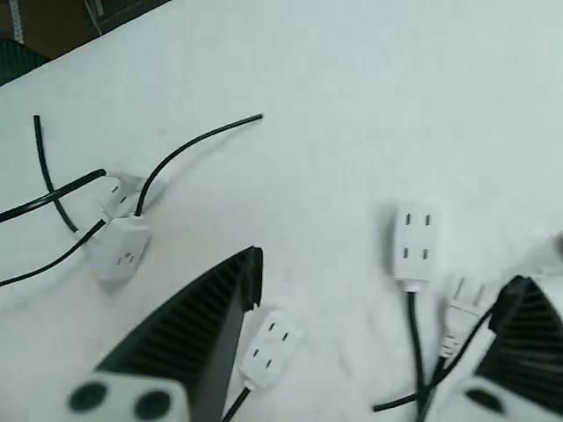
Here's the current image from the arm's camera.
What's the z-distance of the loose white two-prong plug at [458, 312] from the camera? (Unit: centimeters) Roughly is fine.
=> around 27 centimeters
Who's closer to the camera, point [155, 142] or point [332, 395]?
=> point [332, 395]
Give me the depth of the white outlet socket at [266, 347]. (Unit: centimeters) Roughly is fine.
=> around 31 centimeters
